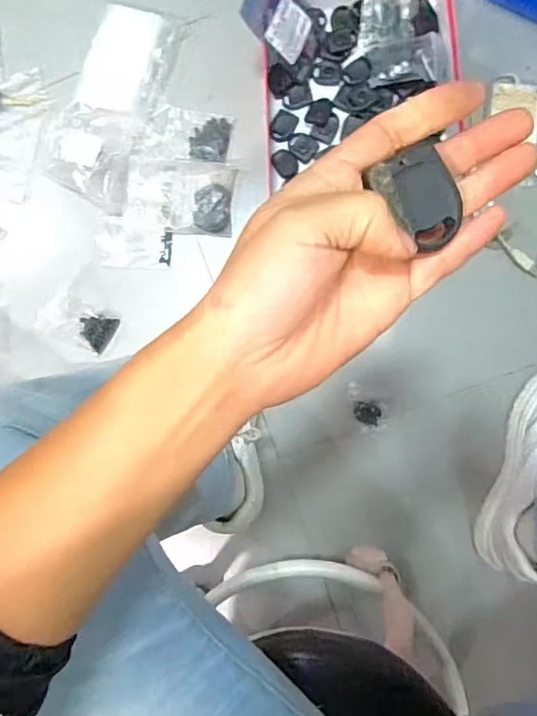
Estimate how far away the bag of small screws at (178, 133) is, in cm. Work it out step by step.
Endpoints: (142, 130), (229, 148)
Physical span ≈ 12.1 cm
Apparent span = sqrt((229 - 142)^2 + (148 - 130)^2) = 89 px
Focal length ≈ 510 px
Depth = focal length * physical span / apparent span = 510 * 12.1 / 89 = 69.3 cm
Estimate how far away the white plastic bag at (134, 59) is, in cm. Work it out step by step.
Endpoints: (144, 10), (114, 112)
Physical span ≈ 14.3 cm
Apparent span = sqrt((144 - 114)^2 + (112 - 10)^2) = 106 px
Depth = focal length * physical span / apparent span = 510 * 14.3 / 106 = 68.8 cm
